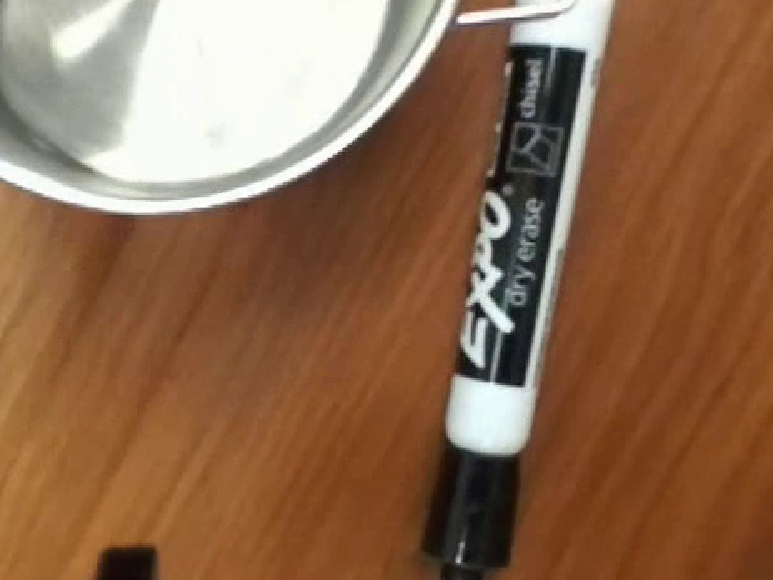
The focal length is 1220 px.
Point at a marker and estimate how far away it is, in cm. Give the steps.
Position in the image: (530, 227)
Endpoints: (471, 261), (561, 278)
Apparent size = sqrt((561 - 471)**2 + (278 - 261)**2) = 92 px
Physical size ~ 1.7 cm
Distance from the camera = focal length * physical size / apparent size = 1220 * 1.7 / 92 = 22.5 cm
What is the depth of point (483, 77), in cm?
23.9
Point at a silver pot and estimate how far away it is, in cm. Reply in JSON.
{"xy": [202, 92], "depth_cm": 23.5}
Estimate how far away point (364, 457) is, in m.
0.253
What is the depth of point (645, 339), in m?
0.247
